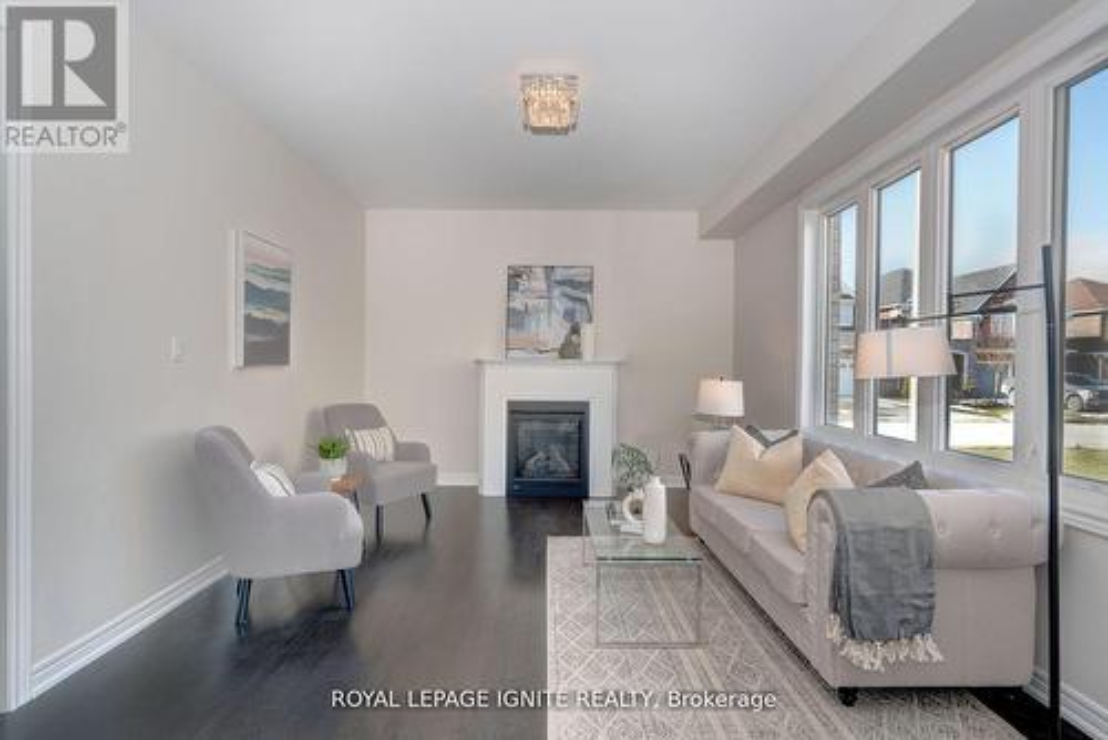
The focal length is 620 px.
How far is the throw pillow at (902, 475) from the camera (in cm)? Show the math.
Edges: (867, 487), (921, 463)
Actual size ≈ 24.5 cm
Size in pixels = sqrt((921 - 867)^2 + (487 - 463)^2) = 59 px
Depth = focal length * actual size / size in pixels = 620 * 24.5 / 59 = 257.5 cm
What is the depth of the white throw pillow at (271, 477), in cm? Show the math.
Edges: (251, 464), (294, 494)
Actual size ≈ 26.4 cm
Size in pixels = sqrt((294 - 251)^2 + (494 - 464)^2) = 52 px
Depth = focal length * actual size / size in pixels = 620 * 26.4 / 52 = 314.8 cm
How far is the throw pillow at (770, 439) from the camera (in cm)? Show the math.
Edges: (744, 429), (798, 434)
Actual size ≈ 35.3 cm
Size in pixels = sqrt((798 - 744)^2 + (434 - 429)^2) = 54 px
Depth = focal length * actual size / size in pixels = 620 * 35.3 / 54 = 405.3 cm
